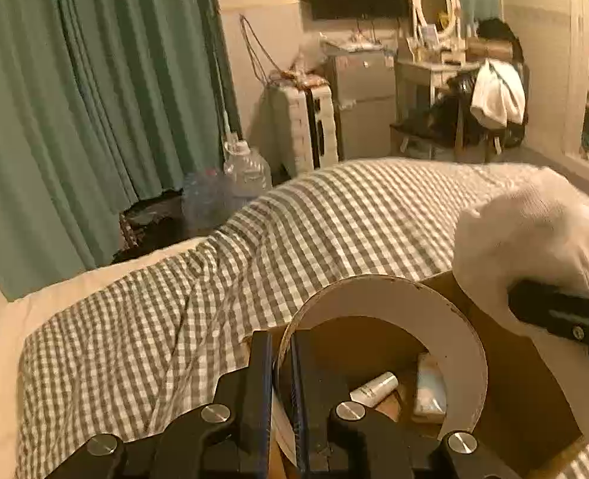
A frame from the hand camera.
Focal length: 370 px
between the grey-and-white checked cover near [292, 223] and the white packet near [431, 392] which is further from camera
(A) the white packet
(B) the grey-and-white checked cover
B

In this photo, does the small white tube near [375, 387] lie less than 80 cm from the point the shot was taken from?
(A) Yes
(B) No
A

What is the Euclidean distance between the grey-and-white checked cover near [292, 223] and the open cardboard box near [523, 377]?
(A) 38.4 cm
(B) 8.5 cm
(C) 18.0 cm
A

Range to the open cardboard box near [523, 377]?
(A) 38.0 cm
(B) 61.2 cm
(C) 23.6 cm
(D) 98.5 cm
C

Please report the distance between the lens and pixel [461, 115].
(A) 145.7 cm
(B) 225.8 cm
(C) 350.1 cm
A

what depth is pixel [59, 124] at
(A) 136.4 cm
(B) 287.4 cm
A

